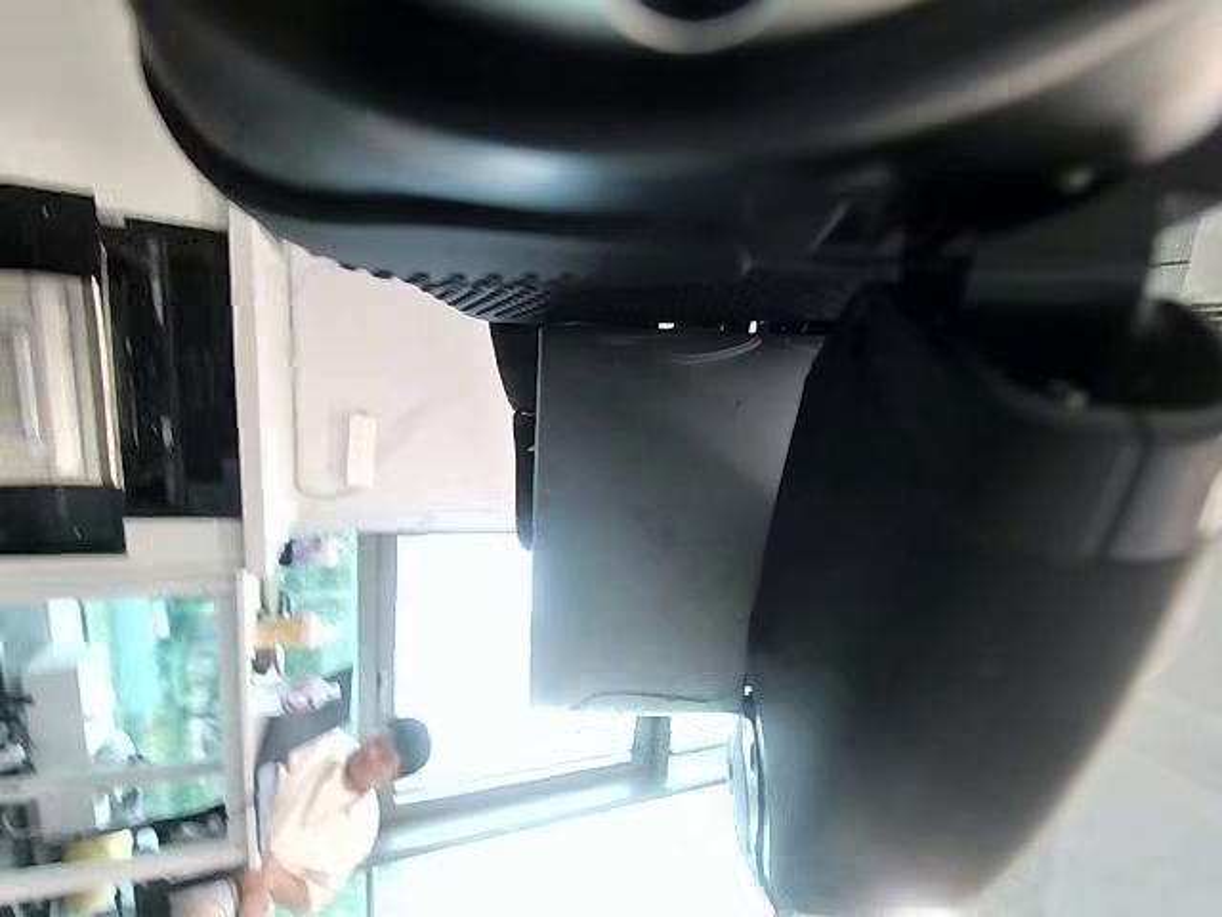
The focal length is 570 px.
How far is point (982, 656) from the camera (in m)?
0.048
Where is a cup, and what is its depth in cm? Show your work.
Pixel: (650, 516)
Edges: (658, 710), (678, 330)
Size in the image = sqrt((678 - 658)^2 + (710 - 330)^2) = 381 px
Real size: about 5.9 cm
Depth = focal length * real size / size in the image = 570 * 5.9 / 381 = 8.8 cm
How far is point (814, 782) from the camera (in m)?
0.064
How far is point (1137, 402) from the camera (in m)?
0.040
